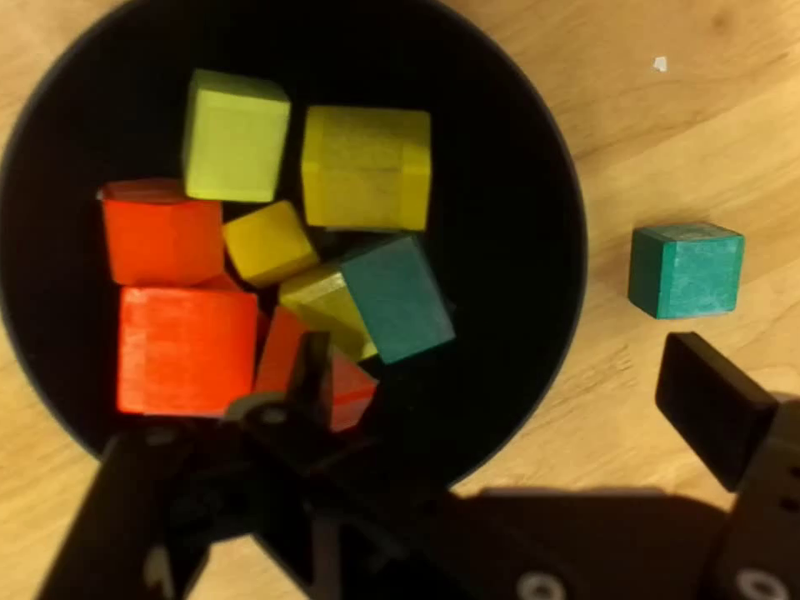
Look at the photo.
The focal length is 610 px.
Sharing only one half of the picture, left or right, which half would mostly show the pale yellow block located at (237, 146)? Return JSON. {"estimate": "left"}
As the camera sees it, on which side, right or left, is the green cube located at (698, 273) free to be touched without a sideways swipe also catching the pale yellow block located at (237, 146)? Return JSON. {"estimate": "right"}
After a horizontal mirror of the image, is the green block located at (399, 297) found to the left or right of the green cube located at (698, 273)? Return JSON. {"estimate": "right"}
